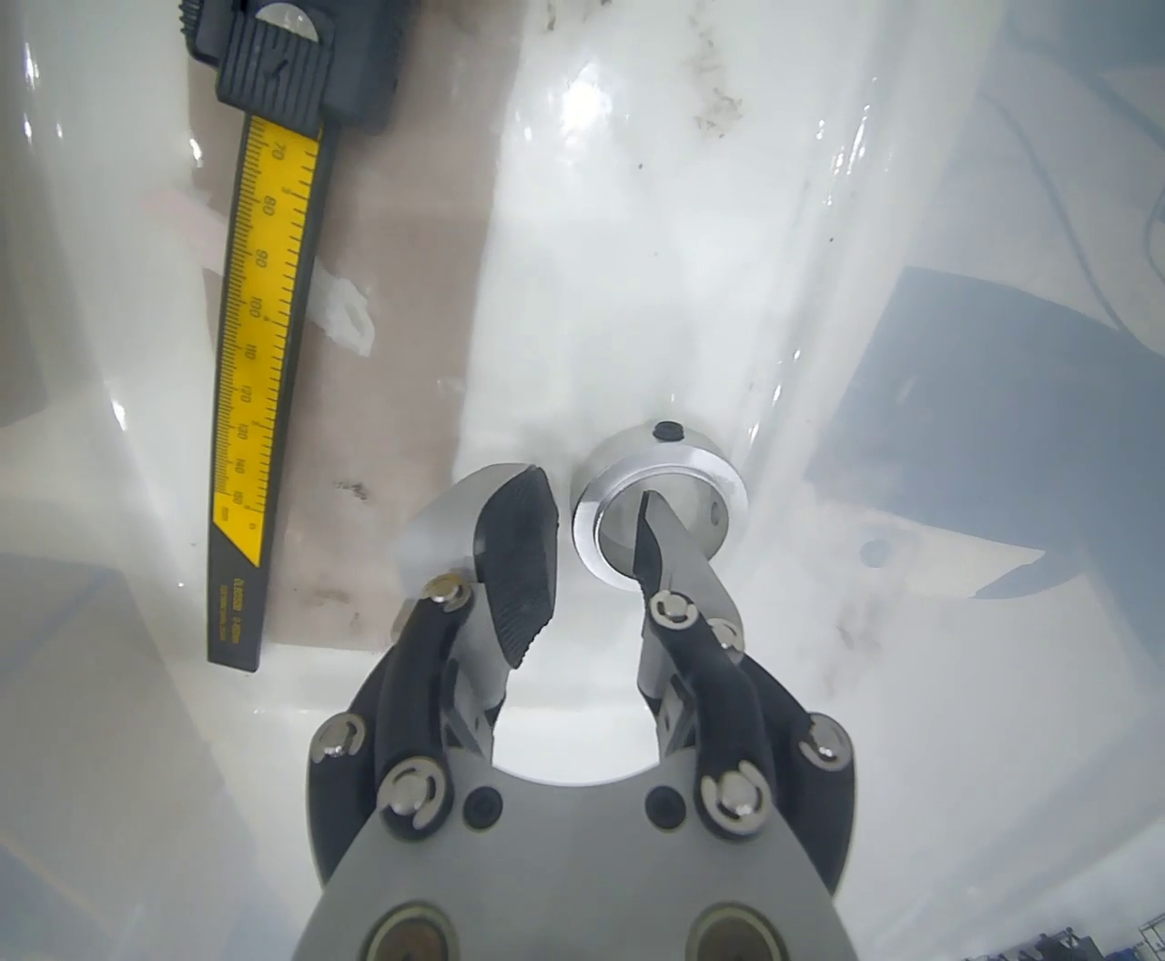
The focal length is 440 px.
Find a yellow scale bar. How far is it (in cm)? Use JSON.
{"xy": [277, 175], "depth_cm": 7.5}
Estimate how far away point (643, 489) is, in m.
0.12
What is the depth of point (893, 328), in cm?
10.8
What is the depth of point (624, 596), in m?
0.15
